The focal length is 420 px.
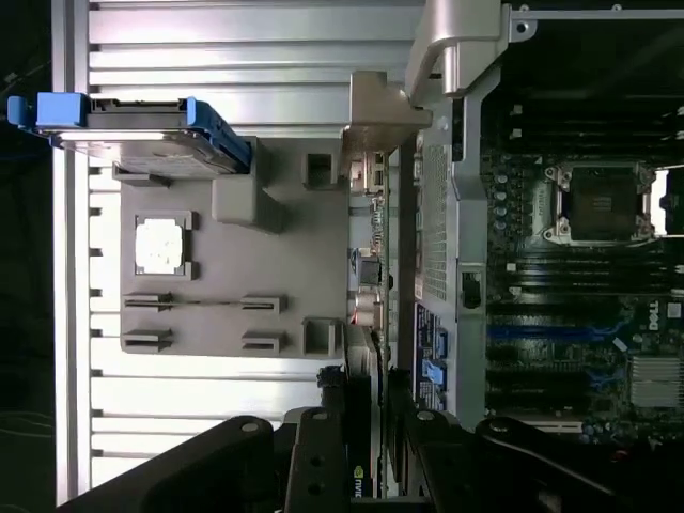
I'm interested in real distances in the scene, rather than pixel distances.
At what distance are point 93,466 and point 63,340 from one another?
0.431 ft

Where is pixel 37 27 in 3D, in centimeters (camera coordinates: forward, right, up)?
(118.3, -86.0, 66.6)

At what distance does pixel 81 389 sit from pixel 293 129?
0.337 meters

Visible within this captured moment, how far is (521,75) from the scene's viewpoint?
13.09 inches

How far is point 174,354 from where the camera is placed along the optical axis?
405mm

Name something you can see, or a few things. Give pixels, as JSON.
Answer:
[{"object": "gpu", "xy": [367, 267]}]

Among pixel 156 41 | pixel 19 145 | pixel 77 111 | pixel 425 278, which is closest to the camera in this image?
pixel 77 111

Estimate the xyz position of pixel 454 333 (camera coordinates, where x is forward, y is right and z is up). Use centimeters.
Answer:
(23.6, 6.4, -4.1)

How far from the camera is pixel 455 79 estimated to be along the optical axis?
0.776ft

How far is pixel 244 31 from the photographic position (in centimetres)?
40.4

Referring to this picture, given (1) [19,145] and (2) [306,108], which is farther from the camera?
(1) [19,145]

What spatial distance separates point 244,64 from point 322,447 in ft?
1.310

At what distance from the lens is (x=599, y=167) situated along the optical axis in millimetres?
373

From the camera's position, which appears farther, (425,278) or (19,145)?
(19,145)

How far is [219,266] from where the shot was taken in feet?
1.315

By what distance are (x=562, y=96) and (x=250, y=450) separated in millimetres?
400

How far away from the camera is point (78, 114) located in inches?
9.58

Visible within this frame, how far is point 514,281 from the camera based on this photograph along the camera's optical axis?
37.7cm
